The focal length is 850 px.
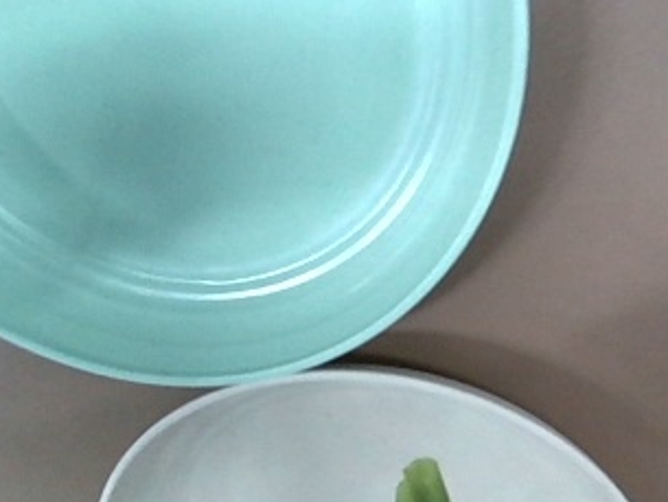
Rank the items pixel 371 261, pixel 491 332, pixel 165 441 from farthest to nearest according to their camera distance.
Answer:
pixel 165 441
pixel 491 332
pixel 371 261

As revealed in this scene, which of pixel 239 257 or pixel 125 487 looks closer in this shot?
pixel 239 257

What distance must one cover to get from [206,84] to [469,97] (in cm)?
7.0

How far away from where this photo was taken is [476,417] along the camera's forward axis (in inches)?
9.54

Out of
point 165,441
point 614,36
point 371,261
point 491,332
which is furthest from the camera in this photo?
point 165,441

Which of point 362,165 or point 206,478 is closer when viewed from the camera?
point 362,165

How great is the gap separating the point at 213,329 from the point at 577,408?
0.368ft

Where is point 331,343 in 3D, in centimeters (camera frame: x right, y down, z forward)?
(0.0, 2.5, 23.4)

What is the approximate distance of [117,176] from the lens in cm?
24.8

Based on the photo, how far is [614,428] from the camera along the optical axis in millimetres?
254

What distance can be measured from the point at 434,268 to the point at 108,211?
0.097 meters

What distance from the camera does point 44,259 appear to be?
0.845 feet

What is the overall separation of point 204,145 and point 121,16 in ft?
0.120

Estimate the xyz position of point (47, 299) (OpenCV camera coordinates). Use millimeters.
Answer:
(-80, 14, 256)

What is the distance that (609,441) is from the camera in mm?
256

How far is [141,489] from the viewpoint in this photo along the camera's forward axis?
0.932ft

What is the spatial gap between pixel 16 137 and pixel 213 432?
0.102 m

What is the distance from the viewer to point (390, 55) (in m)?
0.214

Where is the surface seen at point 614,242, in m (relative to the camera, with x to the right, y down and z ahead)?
(0.078, -0.003, 0.229)

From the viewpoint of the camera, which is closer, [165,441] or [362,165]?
[362,165]

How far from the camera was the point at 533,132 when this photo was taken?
0.730ft

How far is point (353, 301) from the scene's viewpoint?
231 millimetres

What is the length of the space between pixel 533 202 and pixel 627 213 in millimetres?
26
